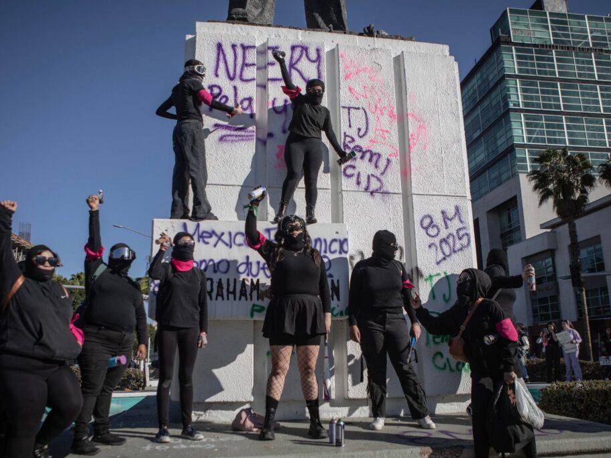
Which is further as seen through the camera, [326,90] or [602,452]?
[326,90]

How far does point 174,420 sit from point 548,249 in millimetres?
36570

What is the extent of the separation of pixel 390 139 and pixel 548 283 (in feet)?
114

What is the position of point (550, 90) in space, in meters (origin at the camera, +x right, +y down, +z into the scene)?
(22.33, -12.61, 46.88)

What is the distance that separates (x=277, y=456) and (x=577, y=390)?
668 cm

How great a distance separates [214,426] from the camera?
5447 millimetres

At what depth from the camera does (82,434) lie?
164 inches

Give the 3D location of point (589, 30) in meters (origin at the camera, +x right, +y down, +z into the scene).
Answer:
(27.37, -19.16, 49.62)

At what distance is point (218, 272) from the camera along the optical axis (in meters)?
5.93

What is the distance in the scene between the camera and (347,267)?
628cm

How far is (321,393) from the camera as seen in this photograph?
19.7ft

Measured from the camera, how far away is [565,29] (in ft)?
161

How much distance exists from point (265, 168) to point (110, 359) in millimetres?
3137

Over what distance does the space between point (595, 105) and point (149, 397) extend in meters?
50.8

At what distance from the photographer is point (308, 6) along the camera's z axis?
847 centimetres

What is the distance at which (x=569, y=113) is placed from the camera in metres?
46.9

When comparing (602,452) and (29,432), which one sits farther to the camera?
(602,452)

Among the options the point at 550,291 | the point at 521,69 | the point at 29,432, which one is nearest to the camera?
the point at 29,432

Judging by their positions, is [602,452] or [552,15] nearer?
[602,452]

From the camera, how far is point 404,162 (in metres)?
7.03

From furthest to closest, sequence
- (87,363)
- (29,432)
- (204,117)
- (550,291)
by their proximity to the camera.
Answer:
(550,291), (204,117), (87,363), (29,432)

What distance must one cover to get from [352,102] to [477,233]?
141 ft

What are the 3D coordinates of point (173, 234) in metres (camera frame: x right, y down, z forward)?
(-1.52, 0.06, 5.85)
